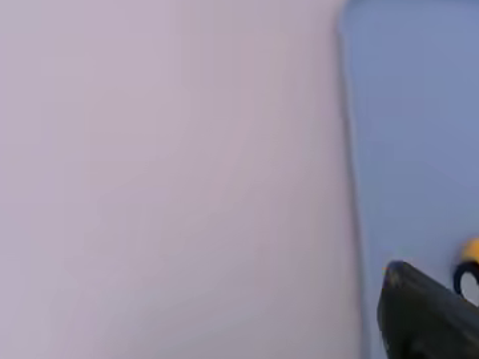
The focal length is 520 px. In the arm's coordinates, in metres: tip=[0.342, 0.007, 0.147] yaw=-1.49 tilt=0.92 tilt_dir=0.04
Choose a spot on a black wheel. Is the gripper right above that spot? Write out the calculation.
Black wheel: at (474, 283)
Spot straight below the gripper: (159, 340)
Error right in the image ≈ 0.158 m
Error up in the image ≈ 0.024 m
Image right, in the arm's axes = (cos(yaw), sin(yaw)) = (cos(-1.49), sin(-1.49)) = (0.081, -0.997)
Image up, in the arm's axes = (-sin(yaw), cos(yaw)) = (0.997, 0.081)
Move = error right × image right + error up × image up = 0.158 × (0.081, -0.997) + 0.024 × (0.997, 0.081) = (0.037, -0.156) m
Target = tip + move = (0.342, 0.007) + (0.037, -0.156) = (0.379, -0.149) m
Length of the move = √(0.037² + (-0.156)²) = 0.160 m
Lined up (within 0.02 m)? 0.160 ≥ 0.02, so no
